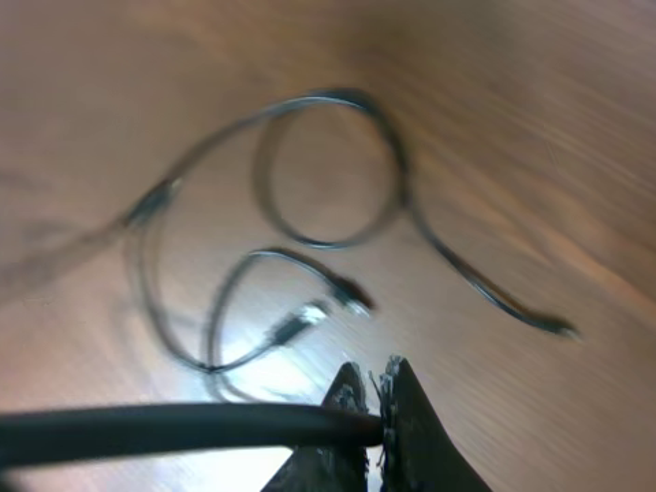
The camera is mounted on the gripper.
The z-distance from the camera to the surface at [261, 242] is 0.355 metres.
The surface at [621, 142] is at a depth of 0.296 metres.
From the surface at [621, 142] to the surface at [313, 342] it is 0.265 metres.
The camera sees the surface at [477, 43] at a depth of 0.333 metres.
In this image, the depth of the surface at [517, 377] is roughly 0.293 metres.
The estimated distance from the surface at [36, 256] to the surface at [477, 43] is 0.414 metres.
